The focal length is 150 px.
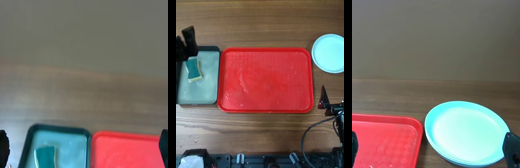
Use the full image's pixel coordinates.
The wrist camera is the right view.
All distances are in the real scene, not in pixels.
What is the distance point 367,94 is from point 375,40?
0.706 feet

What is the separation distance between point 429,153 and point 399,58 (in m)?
0.416

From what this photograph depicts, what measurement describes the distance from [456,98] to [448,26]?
263 mm

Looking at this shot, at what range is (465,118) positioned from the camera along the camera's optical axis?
39.1cm

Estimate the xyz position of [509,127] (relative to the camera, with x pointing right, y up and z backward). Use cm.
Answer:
(18.0, -10.7, -37.5)

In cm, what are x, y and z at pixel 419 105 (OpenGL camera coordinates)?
(-5.0, -6.5, -46.6)

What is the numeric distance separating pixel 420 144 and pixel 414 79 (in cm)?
35.8

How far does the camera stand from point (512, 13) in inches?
20.51

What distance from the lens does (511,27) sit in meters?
0.539

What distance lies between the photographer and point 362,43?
23.38 inches

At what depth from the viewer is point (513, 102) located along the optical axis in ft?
1.564

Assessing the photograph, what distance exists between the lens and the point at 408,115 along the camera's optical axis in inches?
16.50

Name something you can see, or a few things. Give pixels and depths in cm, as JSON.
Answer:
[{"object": "plates", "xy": [464, 133], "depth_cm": 35.2}]

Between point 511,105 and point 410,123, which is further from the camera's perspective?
point 511,105

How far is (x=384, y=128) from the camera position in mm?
369

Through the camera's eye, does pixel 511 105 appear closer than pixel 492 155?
No

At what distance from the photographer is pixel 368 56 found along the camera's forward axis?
61.7 centimetres

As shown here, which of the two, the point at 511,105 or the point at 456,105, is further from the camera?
the point at 511,105
